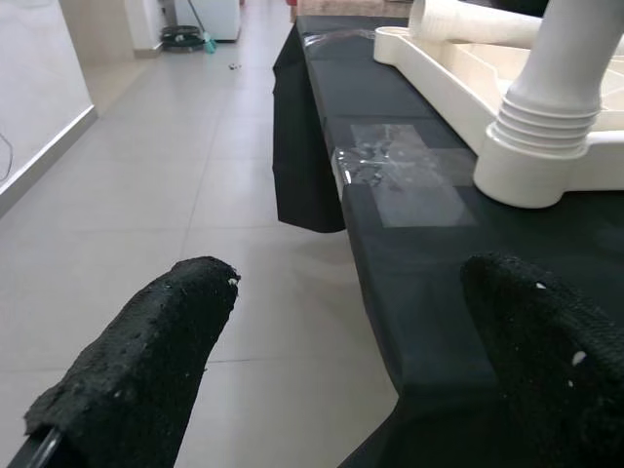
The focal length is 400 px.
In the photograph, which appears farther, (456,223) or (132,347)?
(456,223)

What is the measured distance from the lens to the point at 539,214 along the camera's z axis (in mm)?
256

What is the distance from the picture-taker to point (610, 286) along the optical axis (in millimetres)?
210

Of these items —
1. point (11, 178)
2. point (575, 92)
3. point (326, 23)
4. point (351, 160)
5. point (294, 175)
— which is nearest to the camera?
point (575, 92)

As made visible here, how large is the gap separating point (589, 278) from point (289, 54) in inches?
29.31

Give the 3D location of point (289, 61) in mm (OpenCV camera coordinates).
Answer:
(-54, -361, 819)

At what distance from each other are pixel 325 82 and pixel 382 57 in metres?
0.085

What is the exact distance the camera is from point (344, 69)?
0.513 m

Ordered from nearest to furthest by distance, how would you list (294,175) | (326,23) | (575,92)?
(575,92) < (326,23) < (294,175)

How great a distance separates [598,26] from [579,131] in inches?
2.17

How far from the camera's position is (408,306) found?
7.55 inches

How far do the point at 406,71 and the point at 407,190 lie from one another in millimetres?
245

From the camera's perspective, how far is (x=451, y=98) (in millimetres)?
349

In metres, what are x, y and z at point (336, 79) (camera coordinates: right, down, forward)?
(0.027, -0.189, 0.479)

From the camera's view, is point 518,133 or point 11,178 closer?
point 518,133

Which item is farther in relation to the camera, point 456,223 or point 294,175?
point 294,175

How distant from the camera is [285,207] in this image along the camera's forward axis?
1.067 metres

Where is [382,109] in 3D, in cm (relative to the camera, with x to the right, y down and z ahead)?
(6.8, -12.7, 40.0)

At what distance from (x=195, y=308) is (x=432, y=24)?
17.77 inches

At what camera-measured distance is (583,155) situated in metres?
0.244

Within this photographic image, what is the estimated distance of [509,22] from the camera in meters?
0.433

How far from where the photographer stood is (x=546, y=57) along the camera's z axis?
213 millimetres

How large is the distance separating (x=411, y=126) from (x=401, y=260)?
0.195 meters
